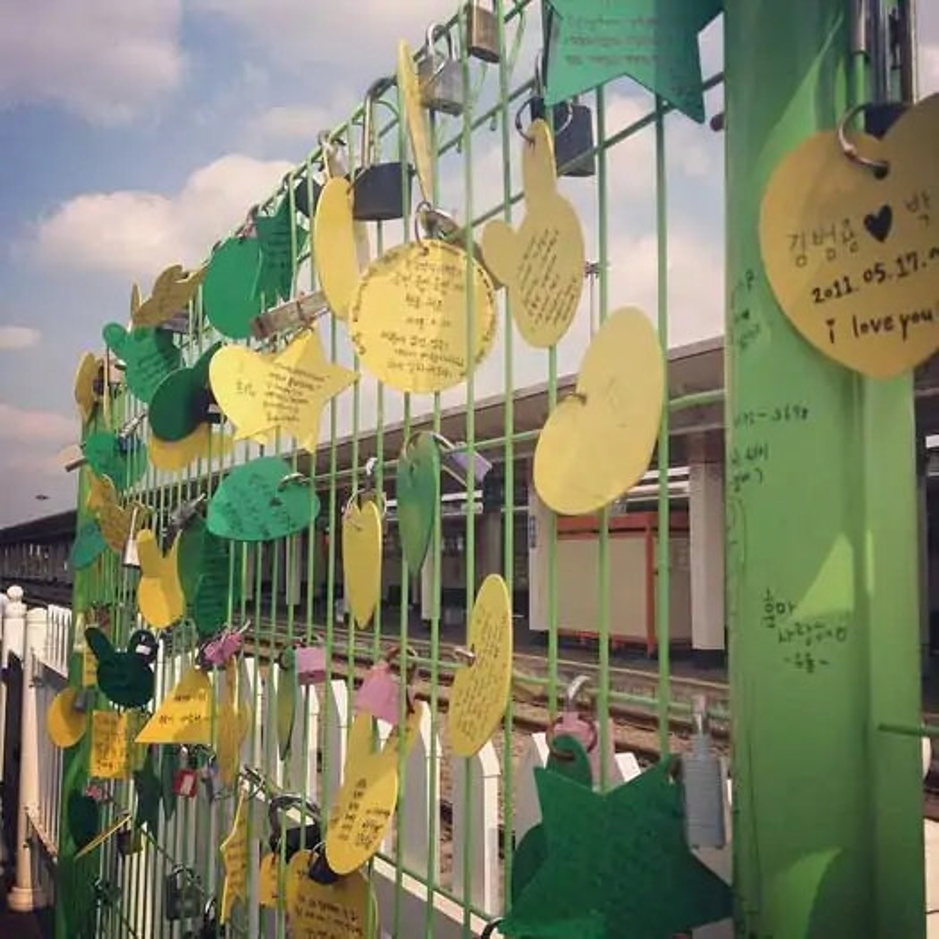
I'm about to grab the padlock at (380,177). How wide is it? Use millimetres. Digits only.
33

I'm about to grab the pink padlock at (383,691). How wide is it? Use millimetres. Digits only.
29

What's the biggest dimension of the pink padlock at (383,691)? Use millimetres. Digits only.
43

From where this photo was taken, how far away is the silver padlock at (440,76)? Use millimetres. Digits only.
848

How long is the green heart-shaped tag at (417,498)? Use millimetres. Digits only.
75

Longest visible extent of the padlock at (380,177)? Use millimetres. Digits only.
79

